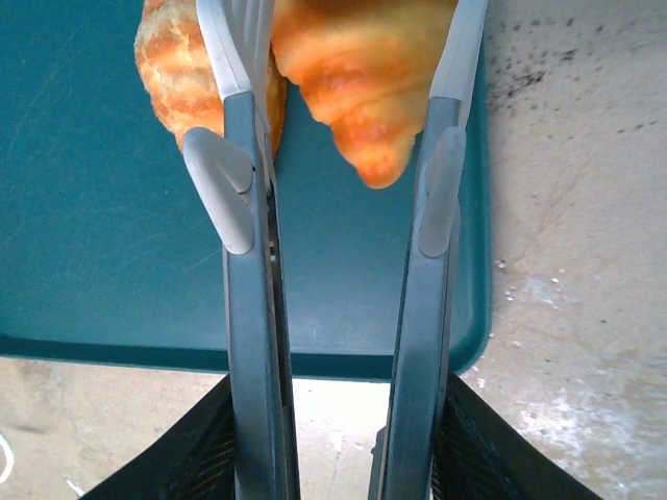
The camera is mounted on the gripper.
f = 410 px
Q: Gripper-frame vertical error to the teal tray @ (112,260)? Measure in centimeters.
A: down: 5.6 cm
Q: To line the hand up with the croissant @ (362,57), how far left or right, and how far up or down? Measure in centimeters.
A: right: 0.8 cm, then up: 6.6 cm
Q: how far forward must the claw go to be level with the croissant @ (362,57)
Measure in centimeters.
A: approximately 9.7 cm
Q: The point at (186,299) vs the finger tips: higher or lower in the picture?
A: higher
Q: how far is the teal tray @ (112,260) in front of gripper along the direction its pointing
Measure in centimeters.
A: approximately 15.7 cm
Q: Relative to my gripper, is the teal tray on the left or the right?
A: left
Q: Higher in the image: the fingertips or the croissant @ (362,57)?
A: the croissant @ (362,57)
